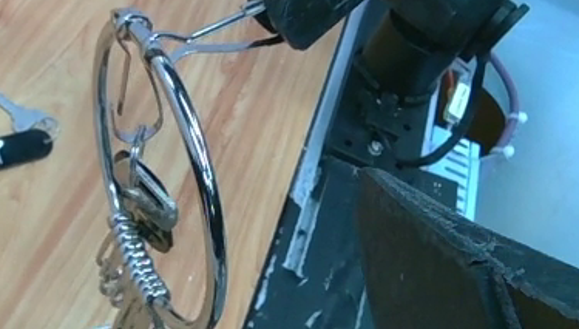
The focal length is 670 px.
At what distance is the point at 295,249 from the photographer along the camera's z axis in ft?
1.487

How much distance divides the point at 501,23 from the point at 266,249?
0.212 m

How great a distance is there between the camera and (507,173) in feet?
1.836

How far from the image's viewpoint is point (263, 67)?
535mm

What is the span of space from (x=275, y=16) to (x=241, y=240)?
311 mm

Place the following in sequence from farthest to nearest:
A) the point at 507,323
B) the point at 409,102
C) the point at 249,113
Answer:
the point at 409,102 > the point at 249,113 > the point at 507,323

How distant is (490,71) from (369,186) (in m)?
0.514

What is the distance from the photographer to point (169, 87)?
146mm

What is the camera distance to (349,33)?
0.588 meters

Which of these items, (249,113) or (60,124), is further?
(249,113)

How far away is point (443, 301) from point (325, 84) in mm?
448

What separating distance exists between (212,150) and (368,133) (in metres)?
0.123

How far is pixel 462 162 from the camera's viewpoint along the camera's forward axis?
545 millimetres

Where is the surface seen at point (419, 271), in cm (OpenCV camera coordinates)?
(2.1, 1.8, 12.0)

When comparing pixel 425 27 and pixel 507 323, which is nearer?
pixel 507 323

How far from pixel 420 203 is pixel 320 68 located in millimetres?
437

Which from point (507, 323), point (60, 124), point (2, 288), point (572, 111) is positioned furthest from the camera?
point (572, 111)

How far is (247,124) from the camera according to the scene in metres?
0.497

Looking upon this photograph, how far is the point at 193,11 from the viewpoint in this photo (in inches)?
21.37

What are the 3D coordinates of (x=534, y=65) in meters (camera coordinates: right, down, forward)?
(0.220, -0.092, 0.653)

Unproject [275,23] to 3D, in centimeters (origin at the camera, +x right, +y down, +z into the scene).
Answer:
(-0.3, -3.1, 14.5)

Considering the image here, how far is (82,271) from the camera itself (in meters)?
0.391

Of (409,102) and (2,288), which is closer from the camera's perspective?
(2,288)
